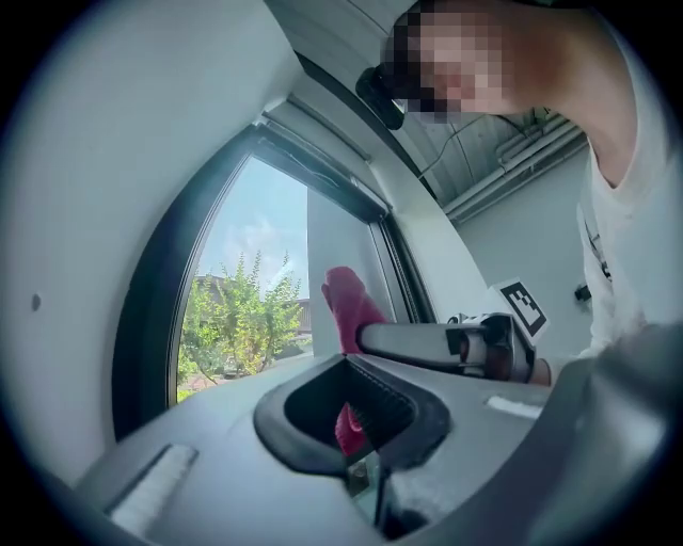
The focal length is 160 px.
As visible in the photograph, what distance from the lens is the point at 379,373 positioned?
0.077 m

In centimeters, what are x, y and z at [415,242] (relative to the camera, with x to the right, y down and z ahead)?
(34.7, -14.7, 72.2)

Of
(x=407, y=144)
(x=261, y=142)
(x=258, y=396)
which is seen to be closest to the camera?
(x=258, y=396)

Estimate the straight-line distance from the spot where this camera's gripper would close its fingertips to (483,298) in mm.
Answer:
604

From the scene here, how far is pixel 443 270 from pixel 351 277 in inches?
24.06

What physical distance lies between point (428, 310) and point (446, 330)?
0.556m

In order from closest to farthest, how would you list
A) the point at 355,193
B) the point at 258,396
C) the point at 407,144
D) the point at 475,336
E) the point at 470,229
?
1. the point at 258,396
2. the point at 475,336
3. the point at 355,193
4. the point at 407,144
5. the point at 470,229

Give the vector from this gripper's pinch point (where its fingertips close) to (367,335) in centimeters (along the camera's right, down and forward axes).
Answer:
(1.0, -0.7, 0.4)

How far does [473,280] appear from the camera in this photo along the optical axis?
500mm

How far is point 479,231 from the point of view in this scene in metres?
1.667

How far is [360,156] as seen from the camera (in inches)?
43.87

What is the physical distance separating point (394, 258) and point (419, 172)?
4.466ft

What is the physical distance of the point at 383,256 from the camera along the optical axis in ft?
2.443

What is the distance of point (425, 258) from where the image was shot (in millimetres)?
670

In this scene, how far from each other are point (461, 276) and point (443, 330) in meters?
0.580

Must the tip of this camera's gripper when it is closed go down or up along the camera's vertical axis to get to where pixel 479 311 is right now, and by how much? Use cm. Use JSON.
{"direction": "down", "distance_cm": 8.3}

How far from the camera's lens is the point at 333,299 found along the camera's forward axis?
0.129 meters

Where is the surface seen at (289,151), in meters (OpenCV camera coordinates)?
(-0.191, -0.438, 0.483)

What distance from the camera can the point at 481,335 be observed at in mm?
99

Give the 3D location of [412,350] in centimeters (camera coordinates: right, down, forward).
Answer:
(4.8, 5.3, 10.0)

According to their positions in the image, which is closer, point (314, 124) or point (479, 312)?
point (479, 312)

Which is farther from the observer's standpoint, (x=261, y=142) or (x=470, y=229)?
(x=470, y=229)

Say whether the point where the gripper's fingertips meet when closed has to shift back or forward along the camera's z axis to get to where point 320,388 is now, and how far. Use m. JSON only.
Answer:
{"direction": "back", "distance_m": 0.033}

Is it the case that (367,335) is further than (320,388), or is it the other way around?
(367,335)

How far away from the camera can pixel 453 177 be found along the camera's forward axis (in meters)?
1.664

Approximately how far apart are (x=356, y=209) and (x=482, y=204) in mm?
2033

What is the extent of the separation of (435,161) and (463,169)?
630 millimetres
